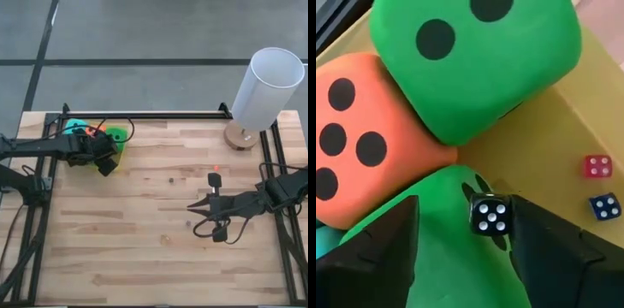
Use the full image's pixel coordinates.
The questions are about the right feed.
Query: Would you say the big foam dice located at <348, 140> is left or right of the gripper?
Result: left
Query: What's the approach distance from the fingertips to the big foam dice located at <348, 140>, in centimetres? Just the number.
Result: 3.3
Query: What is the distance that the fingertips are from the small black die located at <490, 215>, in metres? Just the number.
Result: 0.014
